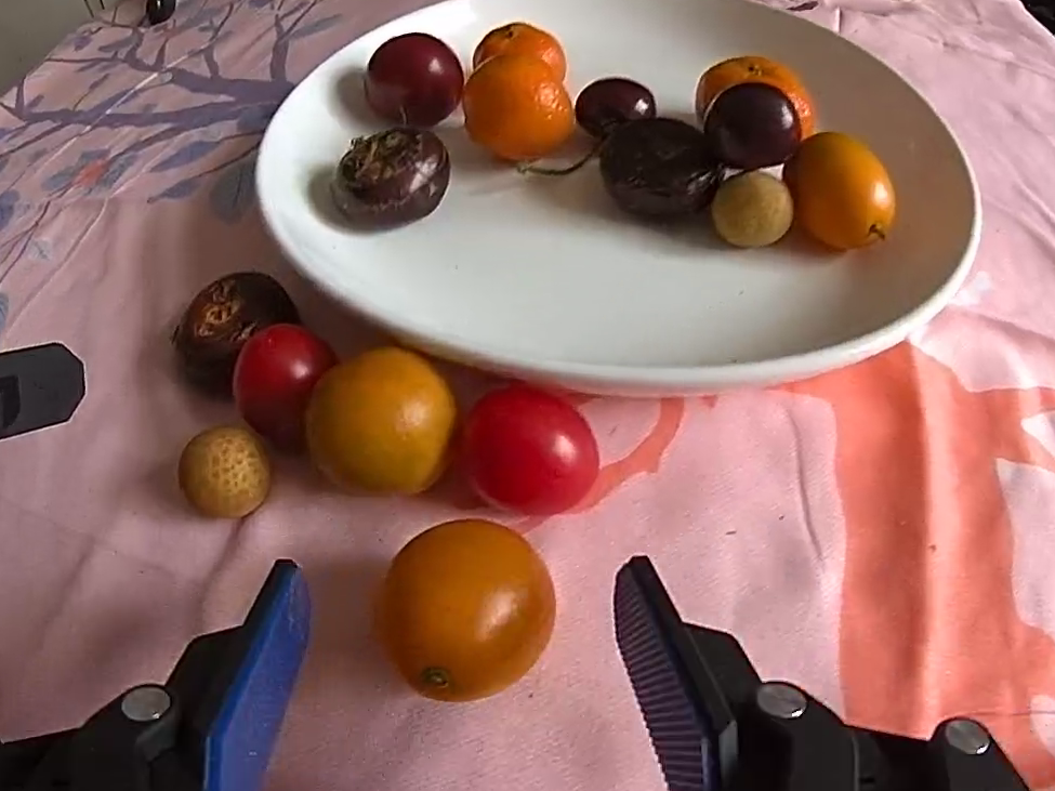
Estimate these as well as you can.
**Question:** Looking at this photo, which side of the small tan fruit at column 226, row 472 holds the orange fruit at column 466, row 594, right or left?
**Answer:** Right

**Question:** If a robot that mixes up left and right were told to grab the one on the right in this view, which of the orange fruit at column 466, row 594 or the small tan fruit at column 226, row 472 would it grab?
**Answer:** The small tan fruit

